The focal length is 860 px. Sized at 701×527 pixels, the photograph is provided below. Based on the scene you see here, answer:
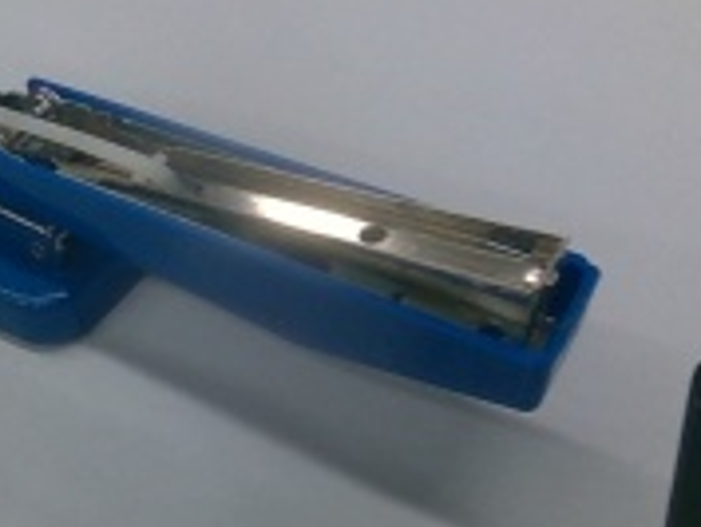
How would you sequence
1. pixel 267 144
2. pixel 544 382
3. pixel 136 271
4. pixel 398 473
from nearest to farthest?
pixel 544 382 → pixel 398 473 → pixel 136 271 → pixel 267 144

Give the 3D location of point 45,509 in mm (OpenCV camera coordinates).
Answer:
(-50, 41, 134)

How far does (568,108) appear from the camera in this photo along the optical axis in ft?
0.755

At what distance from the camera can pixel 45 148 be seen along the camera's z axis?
155 millimetres

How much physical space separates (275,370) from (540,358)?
55 millimetres

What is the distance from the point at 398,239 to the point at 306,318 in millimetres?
19

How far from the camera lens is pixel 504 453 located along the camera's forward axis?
0.495 feet

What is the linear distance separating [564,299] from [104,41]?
165mm

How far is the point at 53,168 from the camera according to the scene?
0.491 feet

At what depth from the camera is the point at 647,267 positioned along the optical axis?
0.619 feet

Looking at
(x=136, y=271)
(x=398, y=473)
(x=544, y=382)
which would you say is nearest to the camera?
(x=544, y=382)

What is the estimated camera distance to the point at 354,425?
15.2 cm

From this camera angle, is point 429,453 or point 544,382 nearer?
point 544,382

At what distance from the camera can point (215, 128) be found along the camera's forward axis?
0.709 ft

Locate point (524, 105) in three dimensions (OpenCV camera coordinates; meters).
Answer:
(0.043, -0.039, 0.230)

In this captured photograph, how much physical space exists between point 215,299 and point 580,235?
0.087 meters

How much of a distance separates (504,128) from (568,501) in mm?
105

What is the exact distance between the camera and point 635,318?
0.583ft

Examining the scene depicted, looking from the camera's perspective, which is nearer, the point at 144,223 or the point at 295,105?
the point at 144,223

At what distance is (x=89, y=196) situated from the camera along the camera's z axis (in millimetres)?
147

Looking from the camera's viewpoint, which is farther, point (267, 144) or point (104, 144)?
point (267, 144)

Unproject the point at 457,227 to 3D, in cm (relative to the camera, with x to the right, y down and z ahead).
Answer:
(1.5, -0.5, 13.4)

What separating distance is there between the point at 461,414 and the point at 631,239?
0.063 meters
